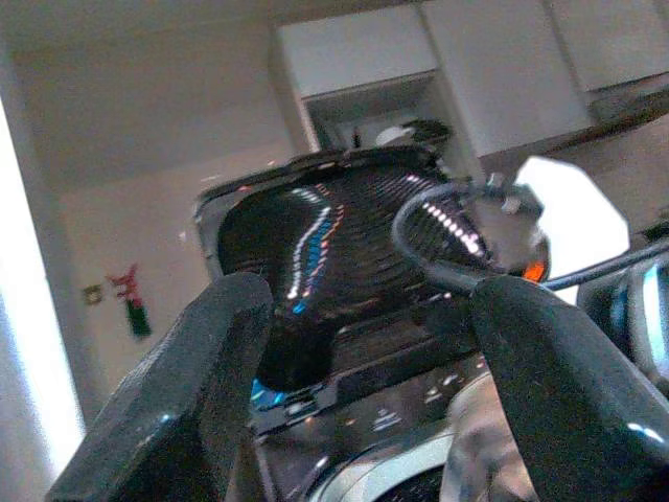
### Camera-to-point (392, 475) range in inches? Number only.
23.3

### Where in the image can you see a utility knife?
no utility knife in this image

### Where in the image do you see the raised dark lid, and how far from the camera (in inches)?
(335, 231), 27.9in

